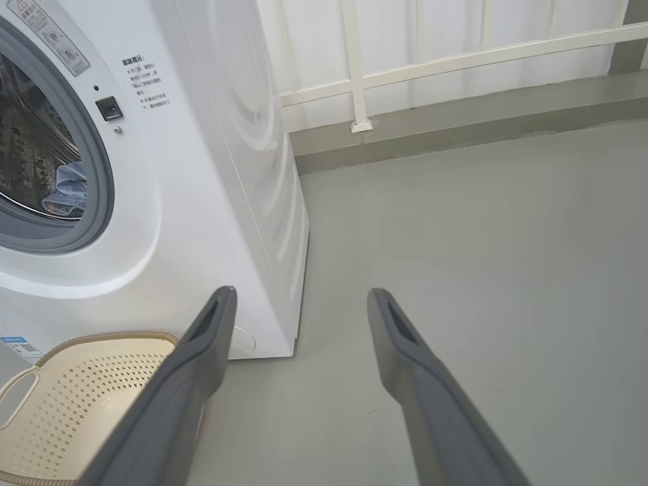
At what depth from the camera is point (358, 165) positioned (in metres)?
1.129

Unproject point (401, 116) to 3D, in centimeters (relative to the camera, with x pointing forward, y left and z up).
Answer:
(120.9, -27.6, 45.2)

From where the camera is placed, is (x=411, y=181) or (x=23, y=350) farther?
(x=411, y=181)

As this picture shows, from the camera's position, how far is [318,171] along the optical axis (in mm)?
1147

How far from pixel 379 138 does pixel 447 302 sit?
66.2 cm

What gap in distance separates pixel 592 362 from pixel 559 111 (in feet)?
2.685

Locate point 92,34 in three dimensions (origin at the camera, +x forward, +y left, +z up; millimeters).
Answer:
(267, 203, 185)

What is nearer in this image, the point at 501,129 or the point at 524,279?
the point at 524,279

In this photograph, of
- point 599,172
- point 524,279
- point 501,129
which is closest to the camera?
point 524,279

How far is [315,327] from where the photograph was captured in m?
0.626

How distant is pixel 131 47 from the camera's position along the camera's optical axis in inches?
10.81

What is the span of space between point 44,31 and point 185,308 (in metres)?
0.371

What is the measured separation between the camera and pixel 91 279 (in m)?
0.479

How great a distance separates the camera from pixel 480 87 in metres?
1.193

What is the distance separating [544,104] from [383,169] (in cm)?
51.4

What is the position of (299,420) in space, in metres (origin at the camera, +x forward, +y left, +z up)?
(0.487, 0.036, -0.262)

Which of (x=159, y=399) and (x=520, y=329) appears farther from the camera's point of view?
(x=520, y=329)

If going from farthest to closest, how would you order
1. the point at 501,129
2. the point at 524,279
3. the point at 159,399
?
the point at 501,129 → the point at 524,279 → the point at 159,399

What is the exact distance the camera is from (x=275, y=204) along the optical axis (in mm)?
562

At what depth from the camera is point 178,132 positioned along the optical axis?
1.055ft

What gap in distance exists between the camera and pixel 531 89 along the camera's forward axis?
1.167 metres

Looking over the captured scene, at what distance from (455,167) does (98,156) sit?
2.988 ft

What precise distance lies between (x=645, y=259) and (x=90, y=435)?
101.1 centimetres
